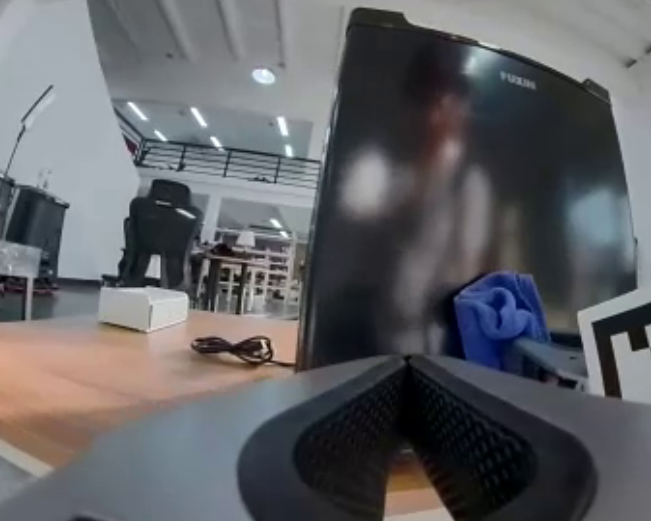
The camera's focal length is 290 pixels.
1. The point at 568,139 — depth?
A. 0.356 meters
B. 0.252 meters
B. 0.252 meters
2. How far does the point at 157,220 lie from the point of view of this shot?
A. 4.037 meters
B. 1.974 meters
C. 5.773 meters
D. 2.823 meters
B. 1.974 meters
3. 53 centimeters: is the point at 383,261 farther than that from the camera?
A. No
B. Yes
A. No
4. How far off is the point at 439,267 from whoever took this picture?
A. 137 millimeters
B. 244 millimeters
B. 244 millimeters
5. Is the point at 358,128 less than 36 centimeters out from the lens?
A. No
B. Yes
B. Yes
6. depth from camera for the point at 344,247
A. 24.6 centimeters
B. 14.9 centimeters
A. 24.6 centimeters
